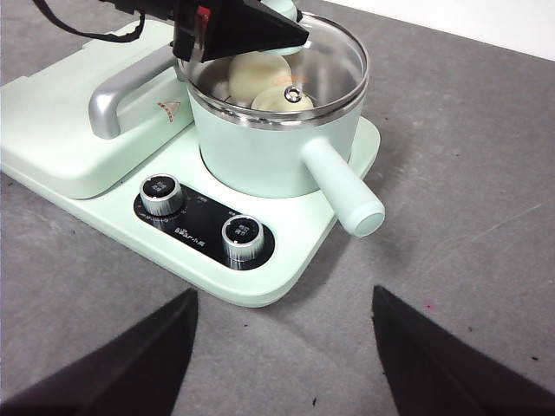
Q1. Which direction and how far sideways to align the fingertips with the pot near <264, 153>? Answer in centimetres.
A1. Left 1.6 centimetres.

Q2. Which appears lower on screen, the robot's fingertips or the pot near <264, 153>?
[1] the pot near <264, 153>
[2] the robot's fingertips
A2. 2

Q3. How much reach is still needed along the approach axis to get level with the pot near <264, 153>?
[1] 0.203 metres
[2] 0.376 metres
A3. 1

